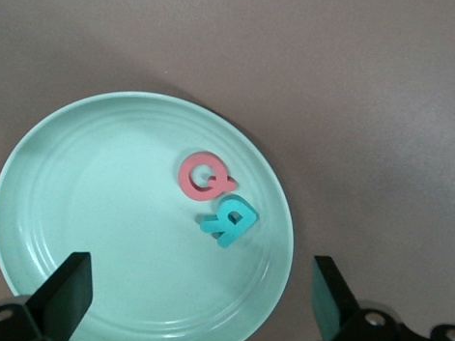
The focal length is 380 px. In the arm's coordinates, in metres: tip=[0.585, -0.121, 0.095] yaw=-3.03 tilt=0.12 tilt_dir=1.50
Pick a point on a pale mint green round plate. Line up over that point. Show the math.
Pale mint green round plate: pixel (89, 187)
Spot straight below the gripper: (213, 199)
Error right in the image ≈ -0.088 m
Error up in the image ≈ 0.005 m
Image right, in the arm's axes = (cos(yaw), sin(yaw)) = (cos(-3.03), sin(-3.03)) = (-0.994, -0.111)
Image up, in the arm's axes = (-sin(yaw), cos(yaw)) = (0.111, -0.994)
Move = error right × image right + error up × image up = -0.088 × (-0.994, -0.111) + 0.005 × (0.111, -0.994) = (0.088, 0.005) m
Target = tip + move = (0.585, -0.121) + (0.088, 0.005) = (0.673, -0.116) m
Length of the move = √(0.088² + 0.005²) = 0.088 m
Lined up before the move (within 0.02 m)? 0.088 ≥ 0.02, so no
